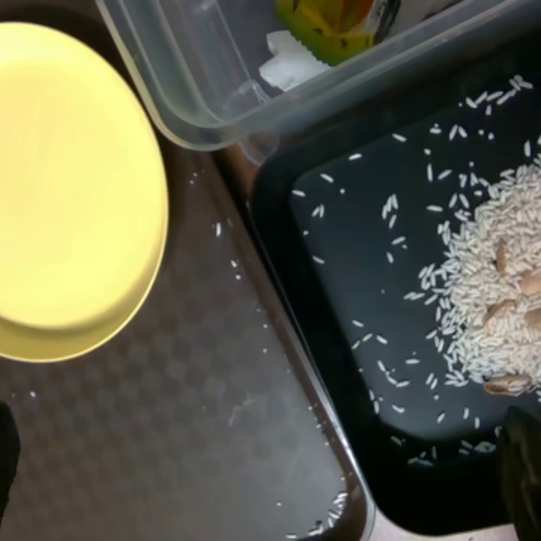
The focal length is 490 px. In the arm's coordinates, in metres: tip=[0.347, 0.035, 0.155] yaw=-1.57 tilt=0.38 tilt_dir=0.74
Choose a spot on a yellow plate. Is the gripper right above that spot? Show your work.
Yellow plate: at (26, 197)
Where the gripper would land: (334, 291)
Error right in the image: about -0.181 m
Error up in the image: about 0.046 m
Image right, in the arm's axes = (cos(yaw), sin(yaw)) = (cos(-1.57), sin(-1.57)) = (0.001, -1.000)
Image up, in the arm's axes = (-sin(yaw), cos(yaw)) = (1.000, 0.001)
Move = error right * image right + error up * image up = -0.181 * (0.001, -1.000) + 0.046 * (1.000, 0.001) = (0.046, 0.181) m
Goal = tip + move = (0.347, 0.035) + (0.046, 0.181) = (0.393, 0.216) m
Length of the move = sqrt(0.046^2 + 0.181^2) = 0.187 m
Lined up (within 0.02 m)? 0.187 >= 0.02, so no
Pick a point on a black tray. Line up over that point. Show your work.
Black tray: at (441, 501)
Where the gripper would land: (334, 291)
Error right in the image: about 0.058 m
Error up in the image: about -0.104 m
Image right, in the arm's axes = (cos(yaw), sin(yaw)) = (cos(-1.57), sin(-1.57)) = (0.001, -1.000)
Image up, in the arm's axes = (-sin(yaw), cos(yaw)) = (1.000, 0.001)
Move = error right * image right + error up * image up = 0.058 * (0.001, -1.000) + (-0.104) * (1.000, 0.001) = (-0.104, -0.058) m
Goal = tip + move = (0.347, 0.035) + (-0.104, -0.058) = (0.243, -0.023) m
Length of the move = sqrt((-0.104)^2 + (-0.058)^2) = 0.119 m
Already lined up (within 0.02 m)? 0.119 >= 0.02, so no
